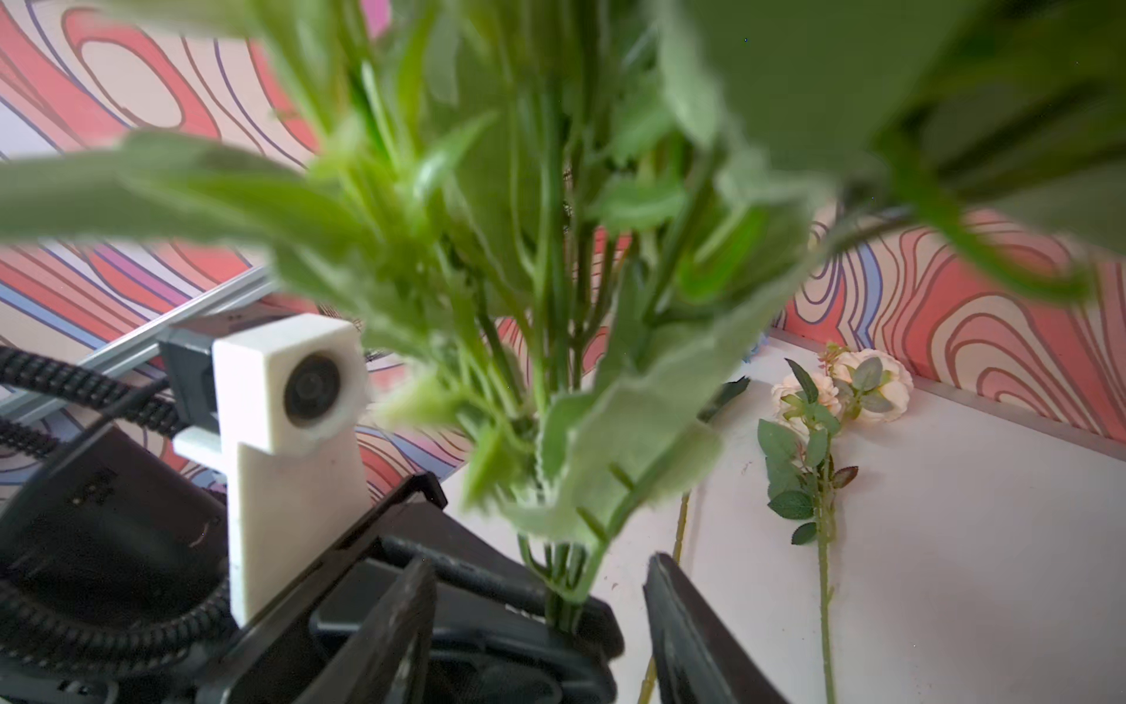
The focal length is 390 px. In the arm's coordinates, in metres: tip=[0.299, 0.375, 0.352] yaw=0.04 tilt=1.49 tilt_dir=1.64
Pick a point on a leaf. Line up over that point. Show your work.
Leaf: pixel (792, 504)
Spot straight below the gripper: (557, 611)
Offset right in the picture ≈ 0.166 m
Offset up in the picture ≈ 0.216 m
Picture right, in the arm's axes = (cos(yaw), sin(yaw)) = (cos(0.04), sin(0.04)) = (0.999, 0.040)
Picture up, in the arm's axes = (-sin(yaw), cos(yaw)) = (-0.040, 0.999)
Move = offset right × picture right + offset up × picture up = 0.166 × (0.999, 0.040) + 0.216 × (-0.040, 0.999) = (0.157, 0.222) m
New position = tip + move = (0.299, 0.375) + (0.157, 0.222) = (0.456, 0.597) m
Length of the move = √(0.157² + 0.222²) = 0.272 m
Lined up before the move (within 0.02 m)? 0.272 ≥ 0.02, so no
